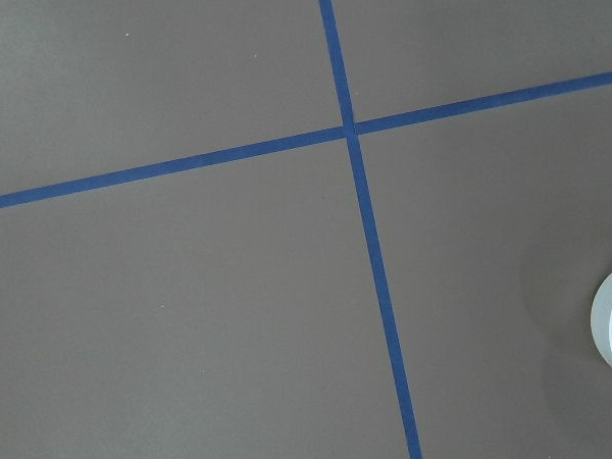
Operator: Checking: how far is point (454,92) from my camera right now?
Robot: 380 mm.
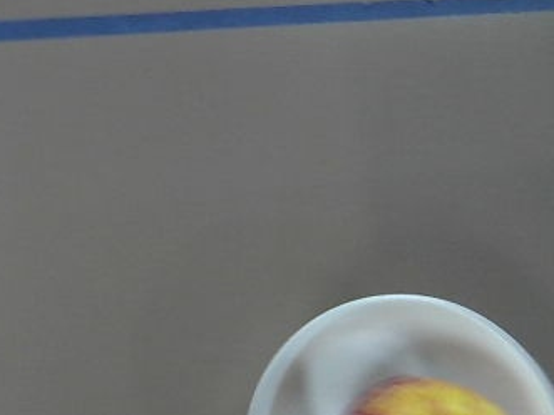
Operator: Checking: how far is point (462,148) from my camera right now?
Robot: 367 mm.
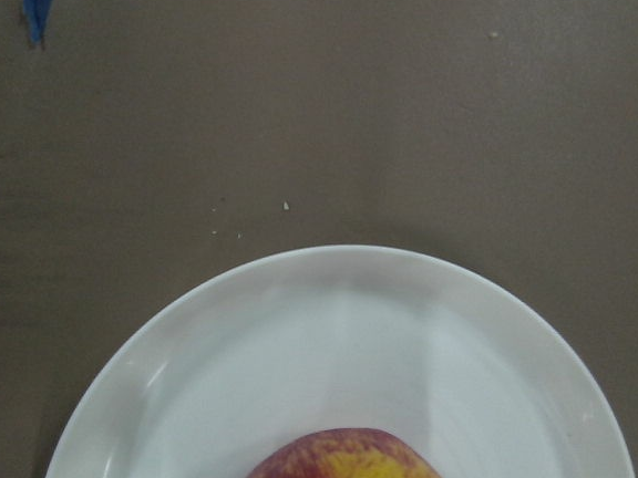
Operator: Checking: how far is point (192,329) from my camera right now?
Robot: 162 mm.
